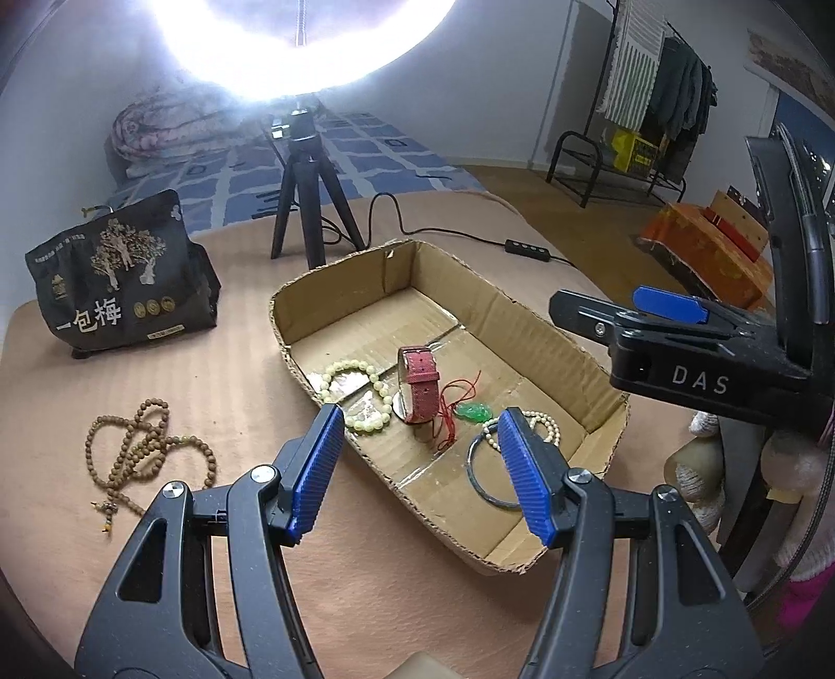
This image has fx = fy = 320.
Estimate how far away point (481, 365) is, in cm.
29.1
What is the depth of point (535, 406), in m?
0.262
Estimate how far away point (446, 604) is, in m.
0.154
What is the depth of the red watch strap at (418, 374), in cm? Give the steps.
Physical span ≈ 5.2 cm
Edge pixels: (416, 346), (423, 422)
Span in pixels = √((423 - 416)² + (422 - 346)²) = 76 px
Depth = focal length × physical span / span in pixels = 320 × 5.2 / 76 = 21.9 cm
